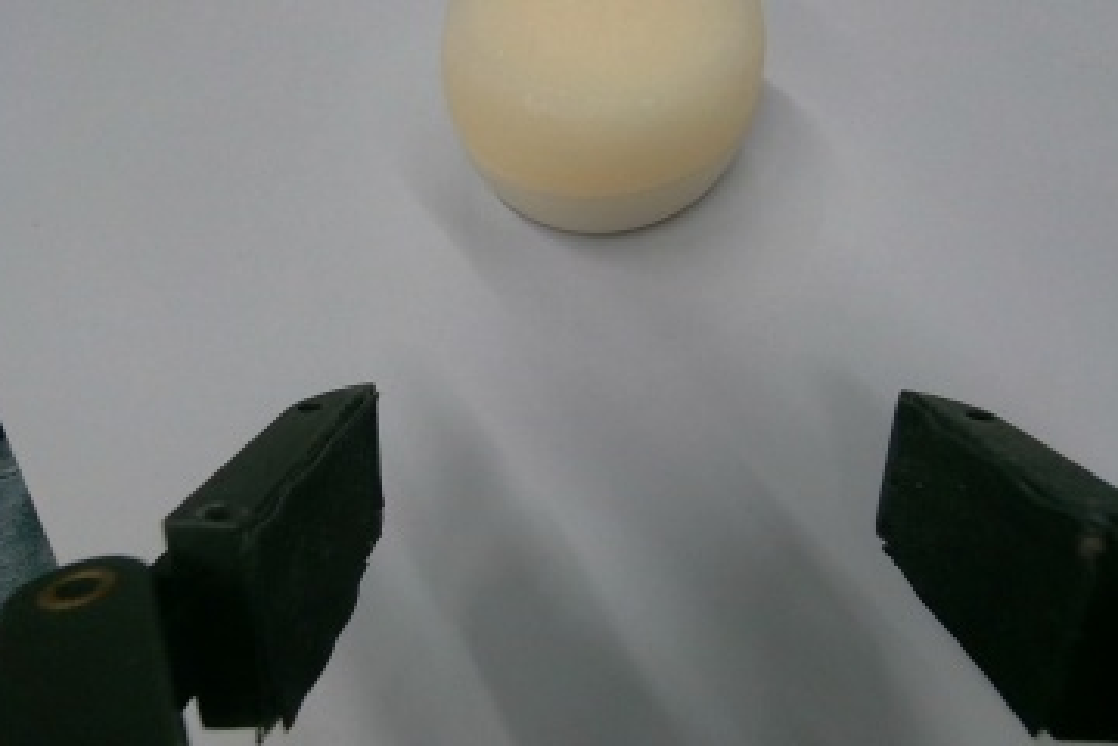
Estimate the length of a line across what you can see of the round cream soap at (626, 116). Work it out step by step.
Physical span ≈ 5.7 cm
Opposite edges: (454, 116), (749, 116)
Span in the image = 749 − 454 = 295 px
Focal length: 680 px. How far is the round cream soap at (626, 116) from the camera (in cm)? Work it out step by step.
Depth = focal length × physical span ÷ span in the image = 680 × 5.7 ÷ 295 = 13.1 cm
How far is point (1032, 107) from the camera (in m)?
0.15
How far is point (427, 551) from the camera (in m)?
0.12
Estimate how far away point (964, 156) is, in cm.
14.9
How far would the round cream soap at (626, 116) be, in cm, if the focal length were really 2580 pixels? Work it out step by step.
Depth = focal length × physical span ÷ span in the image = 2580 × 5.7 ÷ 295 = 49.9 cm
